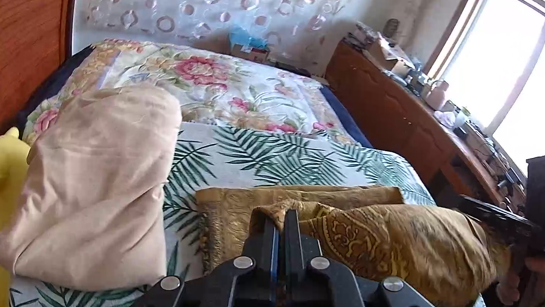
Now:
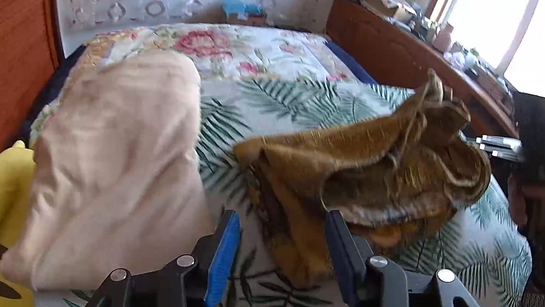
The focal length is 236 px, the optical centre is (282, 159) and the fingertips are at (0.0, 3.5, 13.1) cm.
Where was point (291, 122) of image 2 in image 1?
[254, 175]
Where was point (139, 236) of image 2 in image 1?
[104, 253]
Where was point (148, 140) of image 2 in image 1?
[124, 173]
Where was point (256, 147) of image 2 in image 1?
[213, 196]
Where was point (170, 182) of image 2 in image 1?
[136, 215]
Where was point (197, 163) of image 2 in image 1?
[162, 201]
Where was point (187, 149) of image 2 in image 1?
[155, 187]
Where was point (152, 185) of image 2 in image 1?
[121, 214]
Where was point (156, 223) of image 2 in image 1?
[119, 246]
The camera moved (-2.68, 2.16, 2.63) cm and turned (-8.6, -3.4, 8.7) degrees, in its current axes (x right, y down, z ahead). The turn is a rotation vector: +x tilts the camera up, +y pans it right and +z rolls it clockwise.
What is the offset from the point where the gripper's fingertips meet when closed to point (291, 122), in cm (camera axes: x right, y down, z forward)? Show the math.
Same point in image 1: (254, 175)
Lens distortion: small
Corrected for the turn = (254, 175) rotated by (8.6, 3.4, -8.7) degrees = (268, 143)
Disparity in x = 268 - 291 = -23 px
Pixels from centre = 268 - 282 = -14 px
Depth = (focal length · move right - pixels from centre · move ahead) / disparity = (236 · (-2.68) - (-14) · 2.63) / (-23) = (-632.48 - (-36.82)) / (-23) = -595.66 / (-23) = 25.9 cm
Right of the camera = (x - centre x) · depth / focal length = (291 - 282) · 25.9 / 236 = 1.0 cm
Down from the camera = (y - centre y) · depth / focal length = (122 - 159) · 25.9 / 236 = -4.1 cm
From the fingertips = (right, down, depth) - fingertips = (1.0, -4.1, 25.9) - (0.0, 3.5, 13.1) = (1.0, -7.6, 12.8) cm
Between the fingers? no
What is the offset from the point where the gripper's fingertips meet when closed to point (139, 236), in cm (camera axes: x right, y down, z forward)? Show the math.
Same point in image 1: (104, 253)
Lens distortion: too large to triangulate
Depth ≈ 12.6 cm
Right of the camera ≈ -9.2 cm
Down from the camera ≈ 5.0 cm
From the fingertips = (right, down, depth) - fingertips = (-9.2, 5.0, 12.6) - (0.0, 3.5, 13.1) = (-9.2, 1.5, -0.5) cm
Between the fingers? no
